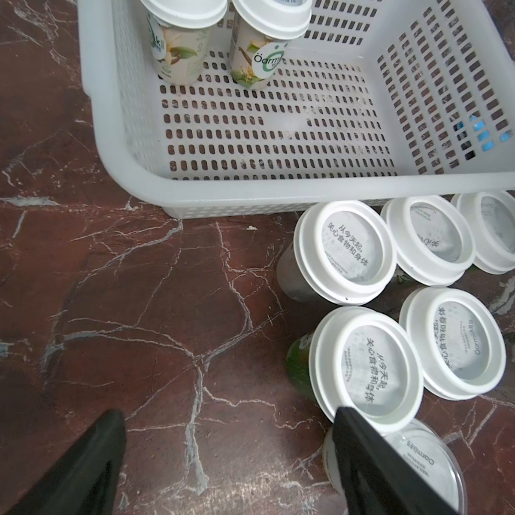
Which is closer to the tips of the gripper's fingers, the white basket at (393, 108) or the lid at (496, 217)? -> the lid
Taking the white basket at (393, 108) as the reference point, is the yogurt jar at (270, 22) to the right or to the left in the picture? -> left
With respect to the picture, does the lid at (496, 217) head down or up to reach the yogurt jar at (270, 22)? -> up
